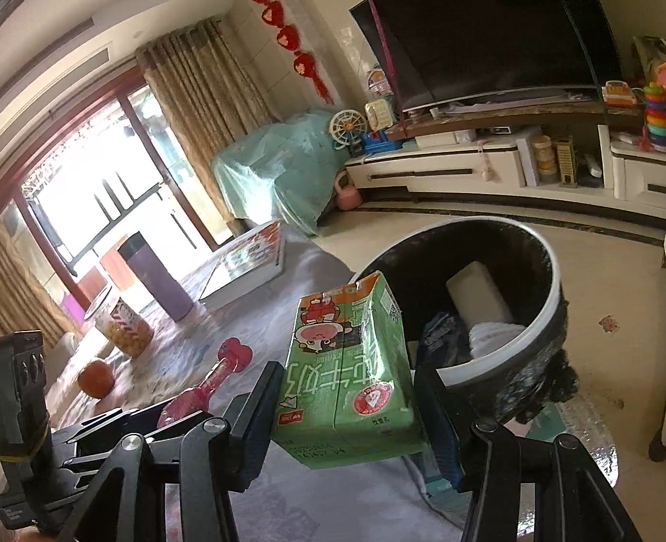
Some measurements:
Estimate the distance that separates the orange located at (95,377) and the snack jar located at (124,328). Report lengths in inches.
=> 5.0
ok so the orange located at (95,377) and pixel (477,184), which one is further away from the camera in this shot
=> pixel (477,184)
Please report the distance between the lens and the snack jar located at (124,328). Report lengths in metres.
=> 0.465
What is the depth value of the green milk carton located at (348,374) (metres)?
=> 0.101
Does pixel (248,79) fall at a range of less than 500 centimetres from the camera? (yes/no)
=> Yes
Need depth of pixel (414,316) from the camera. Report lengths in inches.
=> 12.3
